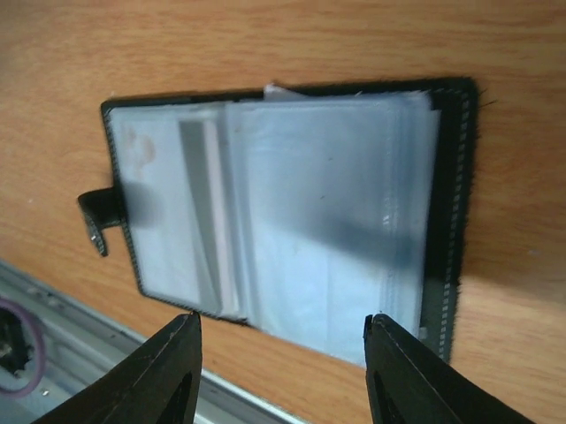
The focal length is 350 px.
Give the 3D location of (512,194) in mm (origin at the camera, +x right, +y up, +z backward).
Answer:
(67, 4, -99)

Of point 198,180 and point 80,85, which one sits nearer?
point 198,180

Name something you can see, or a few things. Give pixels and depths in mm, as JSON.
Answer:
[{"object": "card holder", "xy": [451, 177], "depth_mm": 102}]

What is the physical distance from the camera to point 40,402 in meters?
0.314

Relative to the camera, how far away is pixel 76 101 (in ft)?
0.571

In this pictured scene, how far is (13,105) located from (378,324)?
232 millimetres

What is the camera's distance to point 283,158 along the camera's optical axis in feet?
0.386

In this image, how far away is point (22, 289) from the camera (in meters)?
0.283

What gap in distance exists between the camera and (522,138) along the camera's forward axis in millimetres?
94

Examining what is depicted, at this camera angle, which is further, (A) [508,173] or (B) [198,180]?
(B) [198,180]

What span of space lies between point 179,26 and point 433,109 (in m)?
0.099

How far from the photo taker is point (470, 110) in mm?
96

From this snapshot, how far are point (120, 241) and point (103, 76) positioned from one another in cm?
8.7

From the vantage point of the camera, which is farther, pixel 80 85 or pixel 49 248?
pixel 49 248

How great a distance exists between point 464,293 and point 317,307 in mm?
51

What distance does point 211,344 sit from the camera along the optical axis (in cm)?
18.4

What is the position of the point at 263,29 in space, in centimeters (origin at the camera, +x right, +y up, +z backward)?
(-0.6, 6.2, -11.8)

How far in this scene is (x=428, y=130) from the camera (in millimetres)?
96
